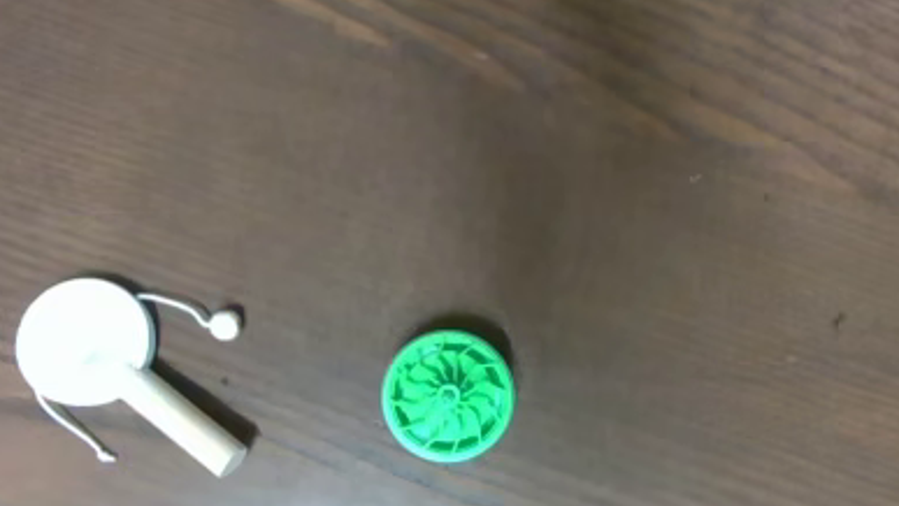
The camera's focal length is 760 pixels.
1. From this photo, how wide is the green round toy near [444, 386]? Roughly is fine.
5 cm
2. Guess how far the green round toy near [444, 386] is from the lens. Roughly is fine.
30 cm
